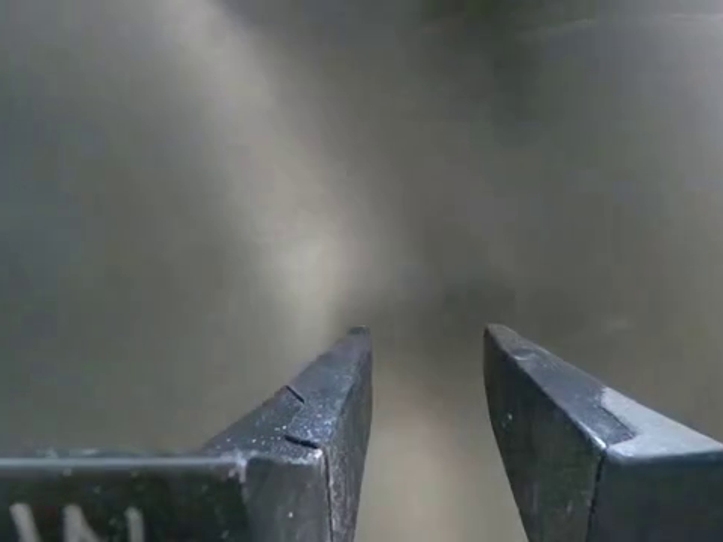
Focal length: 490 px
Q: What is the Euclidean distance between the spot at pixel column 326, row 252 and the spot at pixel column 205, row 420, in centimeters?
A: 8.8 cm
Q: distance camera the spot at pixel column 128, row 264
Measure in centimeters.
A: 21.8 cm
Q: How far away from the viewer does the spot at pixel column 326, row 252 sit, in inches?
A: 8.1 in
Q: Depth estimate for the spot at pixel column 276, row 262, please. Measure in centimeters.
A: 20.8 cm
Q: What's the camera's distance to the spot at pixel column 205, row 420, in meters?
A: 0.209 m
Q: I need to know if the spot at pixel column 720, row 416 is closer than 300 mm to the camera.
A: yes
